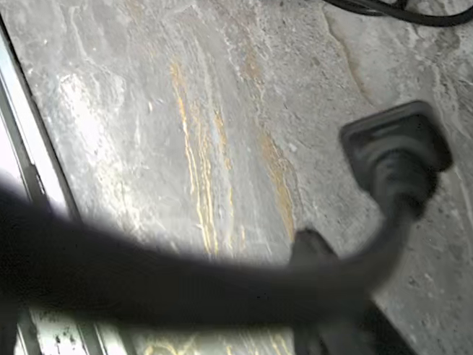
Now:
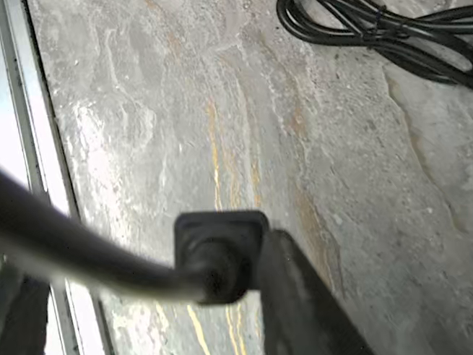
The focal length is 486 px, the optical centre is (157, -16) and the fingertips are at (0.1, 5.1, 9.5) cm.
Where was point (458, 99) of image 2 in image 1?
[388, 27]
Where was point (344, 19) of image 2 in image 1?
out of view
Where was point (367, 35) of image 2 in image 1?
out of view
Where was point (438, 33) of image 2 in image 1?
out of view
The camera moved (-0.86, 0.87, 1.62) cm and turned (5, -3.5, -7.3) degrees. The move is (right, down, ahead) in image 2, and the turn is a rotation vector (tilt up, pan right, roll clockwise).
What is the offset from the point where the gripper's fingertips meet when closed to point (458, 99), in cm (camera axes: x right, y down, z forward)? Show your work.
Match in image 1: (388, 27)
Lens distortion: small
With the camera's turn undone = (388, 27) rotated by (-5, 3.5, 7.3) degrees = (419, 105)
Disparity in x = 419 - 458 = -39 px
Pixels from centre = 419 - 157 = 262 px
Depth = (focal length * move right - pixels from centre * move ahead) / disparity = (486 * (-0.86) - 262 * 1.62) / (-39) = (-417.96 - 424.44) / (-39) = -842.4 / (-39) = 21.6 cm
Right of the camera: about 13.4 cm
Down from the camera: about 4.8 cm
Offset = (right, down, depth) - fingertips = (13.4, 4.8, 21.6) - (0.1, 5.1, 9.5) = (13.3, -0.3, 12.1) cm
Is that point where the fingertips would close? no
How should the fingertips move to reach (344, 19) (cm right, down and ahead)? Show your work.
Match in image 1: out of view, so can't triangulate
Depth: about 23.2 cm
Right of the camera = (x - centre x) * depth / focal length = (344 - 157) * 23.2 / 486 = 8.9 cm
Down from the camera = (y - centre y) * depth / focal length = (19 - (-16)) * 23.2 / 486 = 1.7 cm
Offset = (right, down, depth) - fingertips = (8.9, 1.7, 23.2) - (0.1, 5.1, 9.5) = (8.8, -3.4, 13.7) cm
Is that point where the fingertips would close? no
